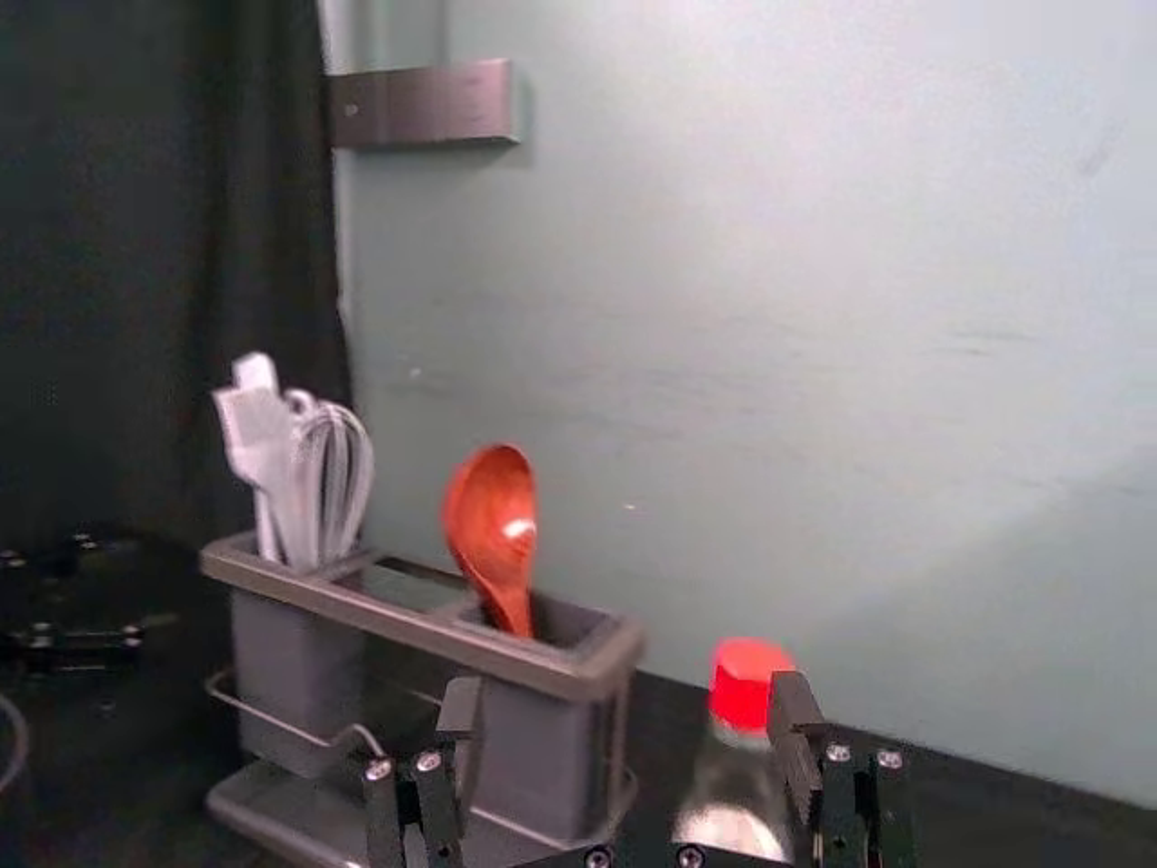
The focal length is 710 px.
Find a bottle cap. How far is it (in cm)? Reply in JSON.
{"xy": [745, 664], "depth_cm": 26.6}
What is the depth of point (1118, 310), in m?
0.654
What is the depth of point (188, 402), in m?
0.899
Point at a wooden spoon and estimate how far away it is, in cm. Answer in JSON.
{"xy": [489, 507], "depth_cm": 33.4}
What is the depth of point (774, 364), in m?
0.788
